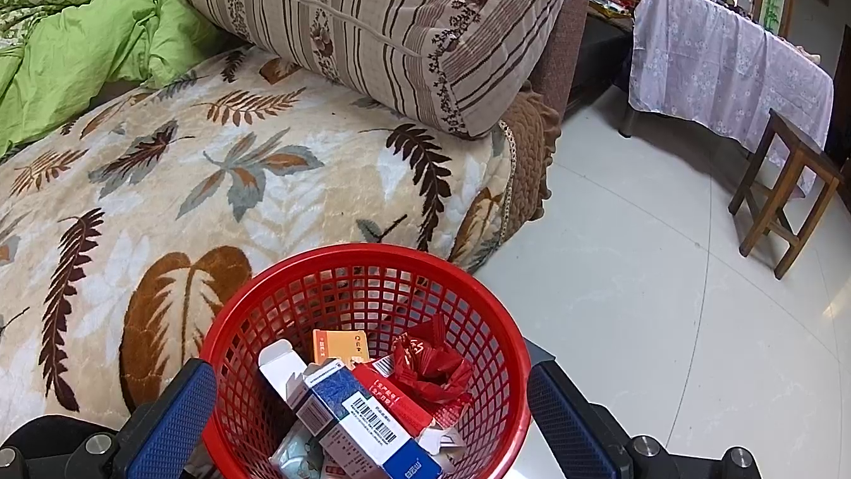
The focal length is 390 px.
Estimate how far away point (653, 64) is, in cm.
115.9
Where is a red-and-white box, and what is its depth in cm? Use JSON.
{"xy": [392, 398], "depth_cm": 25.3}
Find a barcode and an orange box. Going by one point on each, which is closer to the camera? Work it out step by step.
Barcode: pixel (380, 433), depth: about 23.2 cm
Orange box: pixel (342, 345), depth: about 31.1 cm
Depths: 23.2 < 31.1
Answer: barcode
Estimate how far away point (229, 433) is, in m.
0.207
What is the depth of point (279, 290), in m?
0.280
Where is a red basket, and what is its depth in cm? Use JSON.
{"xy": [367, 269], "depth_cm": 30.0}
